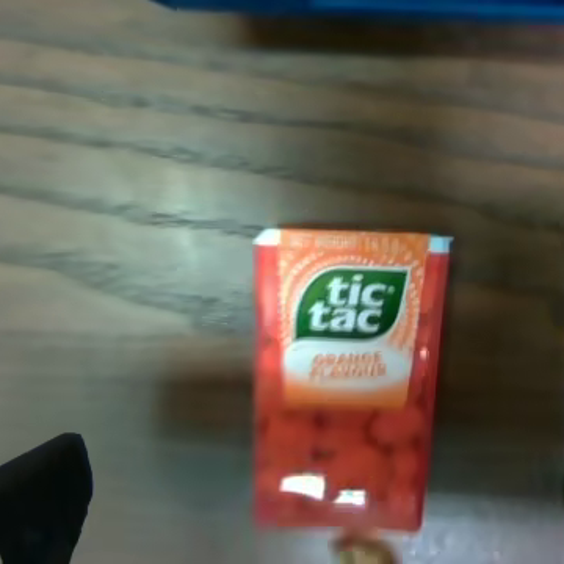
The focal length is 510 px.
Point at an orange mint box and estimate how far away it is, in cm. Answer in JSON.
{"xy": [350, 284], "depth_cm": 10.2}
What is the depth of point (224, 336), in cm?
11.9
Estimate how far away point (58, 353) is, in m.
0.120
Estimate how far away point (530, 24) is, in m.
0.111
